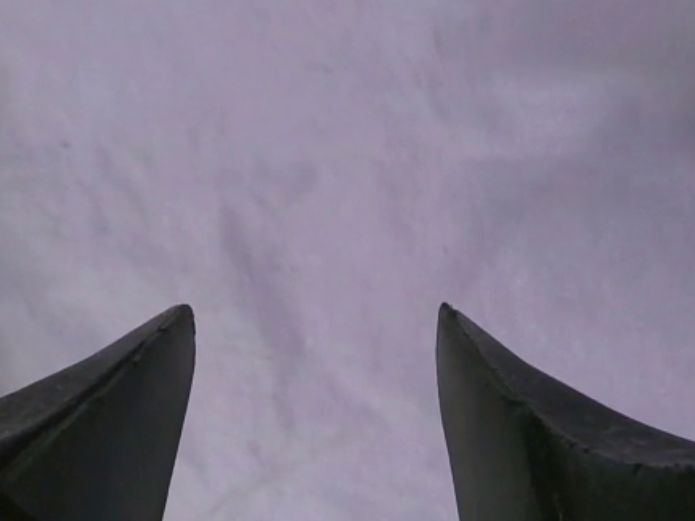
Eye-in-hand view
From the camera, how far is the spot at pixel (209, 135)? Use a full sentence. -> In this image, the depth of the spot at pixel (209, 135) is roughly 267 mm.
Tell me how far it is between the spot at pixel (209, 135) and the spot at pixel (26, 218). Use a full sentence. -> Between the spot at pixel (209, 135) and the spot at pixel (26, 218), the distance is 150 mm.
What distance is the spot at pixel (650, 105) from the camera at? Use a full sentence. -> From where the picture was taken, the spot at pixel (650, 105) is about 188 mm away.
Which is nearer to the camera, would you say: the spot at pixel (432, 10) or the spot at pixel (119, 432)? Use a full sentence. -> Depth-wise, of the spot at pixel (432, 10) and the spot at pixel (119, 432), the nearer is the spot at pixel (119, 432).
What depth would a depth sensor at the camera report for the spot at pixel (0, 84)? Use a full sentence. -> The distance from the camera to the spot at pixel (0, 84) is 314 mm.
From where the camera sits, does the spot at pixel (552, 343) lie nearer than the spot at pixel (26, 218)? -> Yes
